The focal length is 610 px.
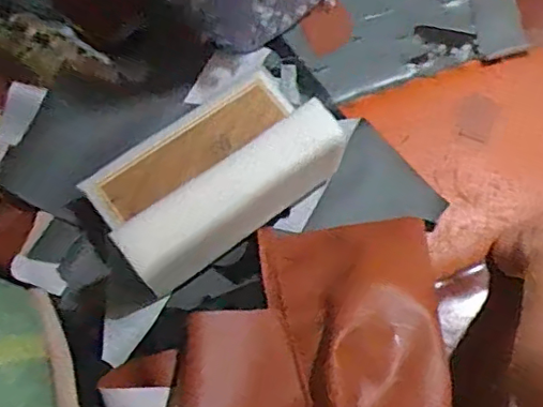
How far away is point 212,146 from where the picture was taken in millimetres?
802

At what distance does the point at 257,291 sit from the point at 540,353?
1.076 ft

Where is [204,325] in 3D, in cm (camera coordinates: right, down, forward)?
(-7.5, 13.5, 68.8)

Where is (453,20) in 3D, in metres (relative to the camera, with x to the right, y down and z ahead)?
(0.276, -0.277, 0.917)

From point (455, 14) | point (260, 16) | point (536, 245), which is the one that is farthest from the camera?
point (455, 14)

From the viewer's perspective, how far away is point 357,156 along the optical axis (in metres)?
0.834

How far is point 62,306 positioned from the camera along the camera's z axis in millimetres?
775

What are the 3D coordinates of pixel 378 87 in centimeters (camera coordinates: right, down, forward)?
(15.9, -17.3, 90.5)

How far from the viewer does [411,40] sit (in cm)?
91.2

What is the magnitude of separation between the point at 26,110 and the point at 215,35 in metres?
0.265

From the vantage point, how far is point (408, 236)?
0.793m

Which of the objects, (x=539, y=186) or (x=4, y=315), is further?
(x=539, y=186)

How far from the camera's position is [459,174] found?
84.1 centimetres

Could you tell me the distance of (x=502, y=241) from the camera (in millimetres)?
789

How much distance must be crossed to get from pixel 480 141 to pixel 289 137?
1.008 ft

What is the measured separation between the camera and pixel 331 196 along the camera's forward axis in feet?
2.735

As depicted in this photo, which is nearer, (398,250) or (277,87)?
(398,250)

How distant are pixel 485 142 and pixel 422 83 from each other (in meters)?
0.132

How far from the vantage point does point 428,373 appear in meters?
0.661

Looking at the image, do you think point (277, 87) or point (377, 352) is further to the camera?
point (277, 87)

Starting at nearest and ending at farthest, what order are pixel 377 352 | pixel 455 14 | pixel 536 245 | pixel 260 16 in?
pixel 377 352 < pixel 536 245 < pixel 260 16 < pixel 455 14

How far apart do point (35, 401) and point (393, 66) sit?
64.6 cm

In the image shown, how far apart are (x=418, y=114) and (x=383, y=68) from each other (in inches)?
3.57
